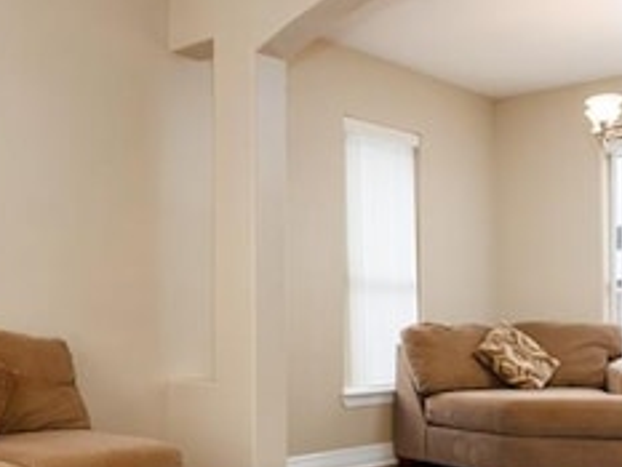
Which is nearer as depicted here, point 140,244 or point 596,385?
point 140,244

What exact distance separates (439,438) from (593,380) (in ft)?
4.14

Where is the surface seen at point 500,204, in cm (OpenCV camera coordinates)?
(157, -21, 759)

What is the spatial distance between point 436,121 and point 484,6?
5.20 ft

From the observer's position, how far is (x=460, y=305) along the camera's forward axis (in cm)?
711

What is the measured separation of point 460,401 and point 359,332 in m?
0.89

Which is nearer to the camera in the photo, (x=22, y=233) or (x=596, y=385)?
(x=22, y=233)

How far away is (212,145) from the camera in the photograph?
15.7ft

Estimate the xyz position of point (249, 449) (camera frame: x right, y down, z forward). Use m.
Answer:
(-0.32, 1.11, 4.14)

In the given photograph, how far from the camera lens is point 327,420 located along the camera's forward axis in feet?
18.5

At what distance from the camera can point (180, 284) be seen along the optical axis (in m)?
4.79

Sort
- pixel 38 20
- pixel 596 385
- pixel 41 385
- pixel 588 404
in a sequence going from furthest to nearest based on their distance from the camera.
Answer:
pixel 596 385 → pixel 588 404 → pixel 38 20 → pixel 41 385

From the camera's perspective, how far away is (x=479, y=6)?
5.48 m

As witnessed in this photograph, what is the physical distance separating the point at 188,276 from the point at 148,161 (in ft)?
2.31

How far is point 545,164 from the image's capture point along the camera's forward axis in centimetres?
739

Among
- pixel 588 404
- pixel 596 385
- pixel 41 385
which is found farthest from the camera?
pixel 596 385

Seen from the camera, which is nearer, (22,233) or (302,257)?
(22,233)

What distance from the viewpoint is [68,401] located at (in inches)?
140

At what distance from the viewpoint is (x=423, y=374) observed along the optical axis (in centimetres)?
586

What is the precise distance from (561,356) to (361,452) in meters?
1.64

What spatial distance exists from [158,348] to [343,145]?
2.19 metres

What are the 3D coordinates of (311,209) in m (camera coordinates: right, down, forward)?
(-0.03, -0.14, 5.74)

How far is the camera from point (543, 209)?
24.2 ft
